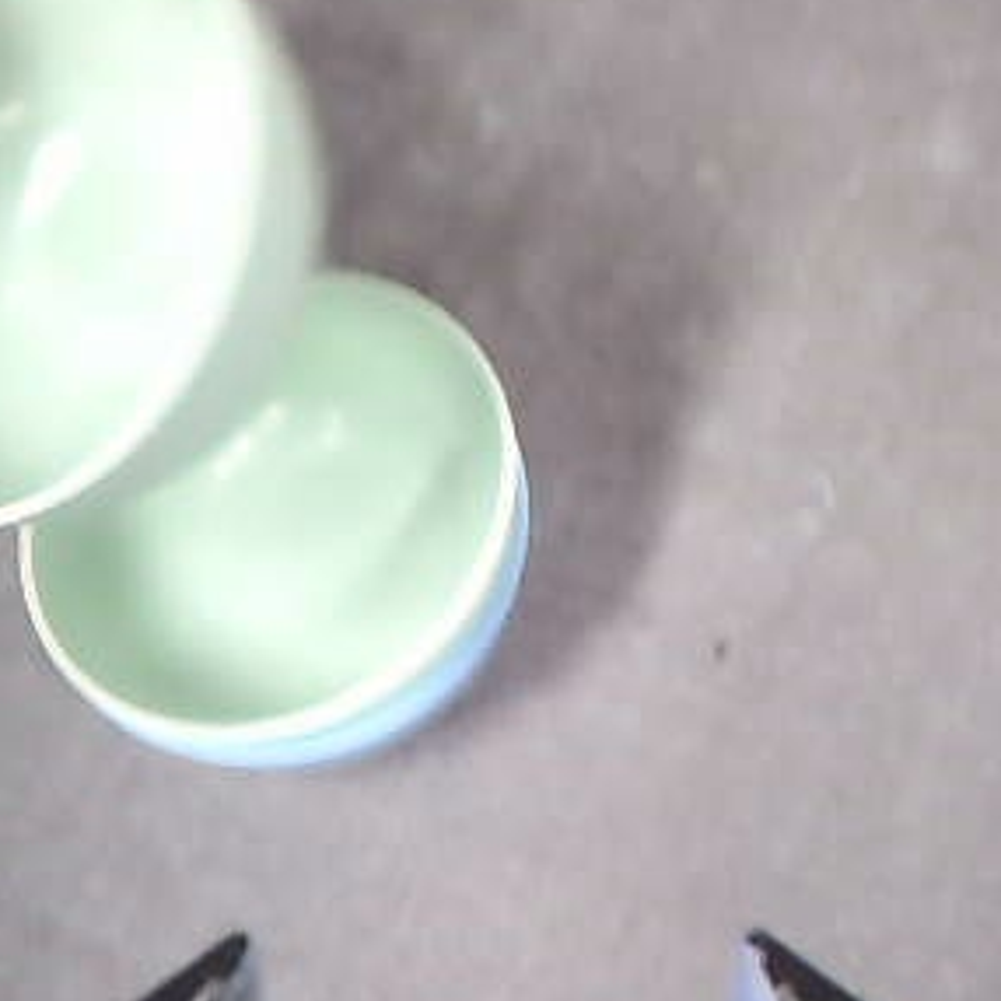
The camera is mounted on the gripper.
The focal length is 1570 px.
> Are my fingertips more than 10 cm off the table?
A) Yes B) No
A
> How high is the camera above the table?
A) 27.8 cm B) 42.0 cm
B
